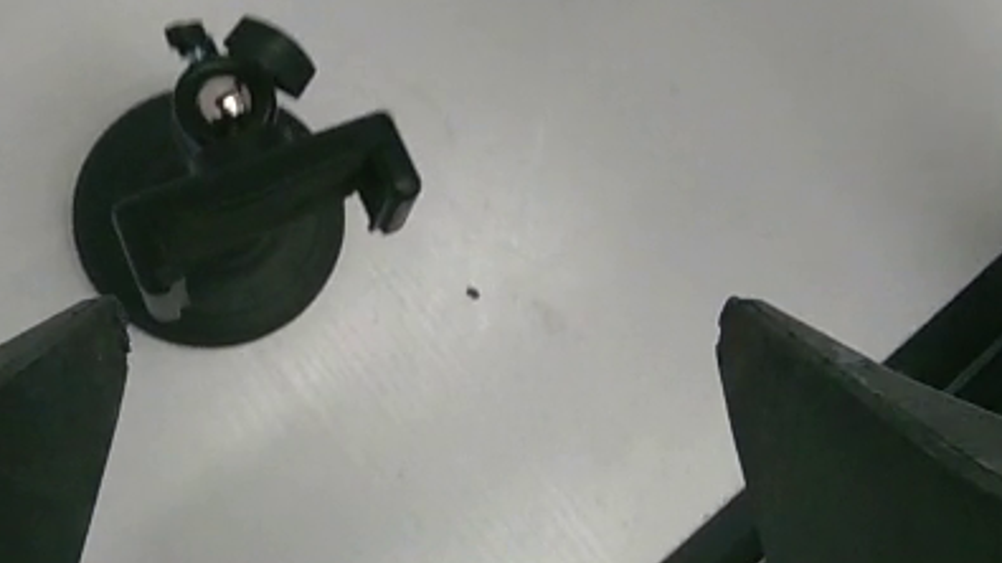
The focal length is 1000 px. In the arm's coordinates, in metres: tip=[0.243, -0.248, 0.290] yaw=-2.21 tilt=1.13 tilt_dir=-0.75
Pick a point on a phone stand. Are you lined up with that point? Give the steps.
Phone stand: pixel (234, 214)
Spot straight below the gripper: (278, 395)
Gap right in the image ≈ -0.025 m
Gap up in the image ≈ 0.037 m
Image right, in the arm's axes = (cos(yaw), sin(yaw)) = (cos(-2.21), sin(-2.21)) = (-0.597, -0.803)
Image up, in the arm's axes = (-sin(yaw), cos(yaw)) = (0.803, -0.597)
Move = gap right · image right + gap up · image up = -0.025 · (-0.597, -0.803) + 0.037 · (0.803, -0.597) = (0.045, -0.002) m
New position = tip + move = (0.243, -0.248) + (0.045, -0.002) = (0.288, -0.250) m
Length of the move = √(0.045² + (-0.002)²) = 0.045 m
Lined up (within 0.02 m)? 0.045 ≥ 0.02, so no
